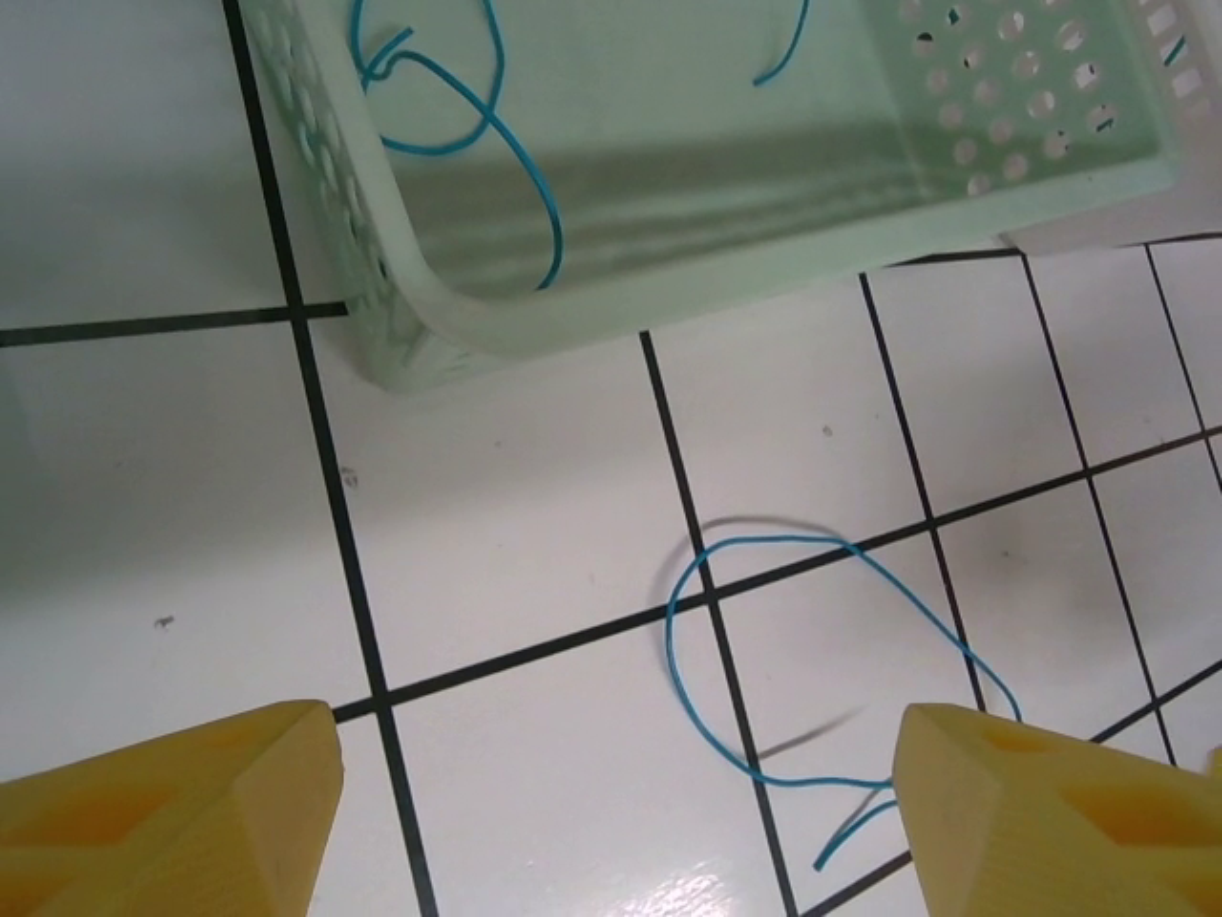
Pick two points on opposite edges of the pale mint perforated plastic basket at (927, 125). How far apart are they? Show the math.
Actual size ≈ 22.9 cm
Opposite edges: (317, 194), (1135, 194)
Apparent size = 1135 - 317 = 818 px
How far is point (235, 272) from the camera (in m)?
0.187
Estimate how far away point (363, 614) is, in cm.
18.6
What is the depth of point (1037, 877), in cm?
6.5
